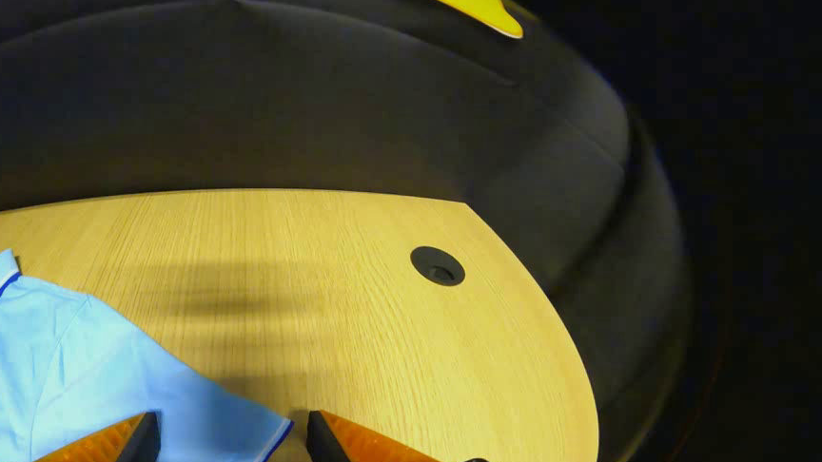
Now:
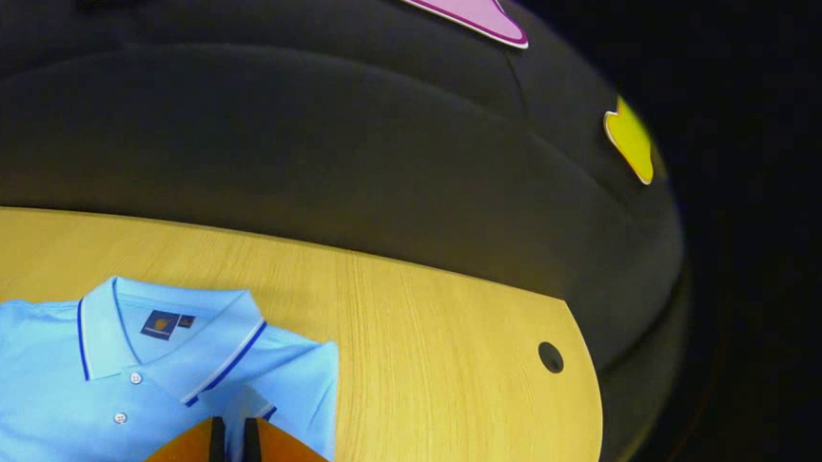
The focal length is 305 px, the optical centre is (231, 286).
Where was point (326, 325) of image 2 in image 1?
[70, 268]
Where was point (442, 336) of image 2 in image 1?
[219, 255]
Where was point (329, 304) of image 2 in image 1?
[83, 248]
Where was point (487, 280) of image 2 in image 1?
[323, 191]
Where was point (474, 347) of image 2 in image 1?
[274, 263]
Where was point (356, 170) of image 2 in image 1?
[73, 111]
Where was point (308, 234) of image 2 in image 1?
[81, 188]
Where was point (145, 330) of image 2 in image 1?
out of view
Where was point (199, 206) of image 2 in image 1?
out of view
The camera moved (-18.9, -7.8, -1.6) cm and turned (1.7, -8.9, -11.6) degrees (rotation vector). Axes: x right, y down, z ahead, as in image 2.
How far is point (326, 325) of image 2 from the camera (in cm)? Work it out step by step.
In image 1: (70, 268)
Lens distortion: too large to triangulate
Depth ≈ 27.9 cm
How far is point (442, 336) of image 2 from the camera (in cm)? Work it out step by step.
In image 1: (219, 255)
Lens distortion: too large to triangulate
Depth ≈ 26.3 cm
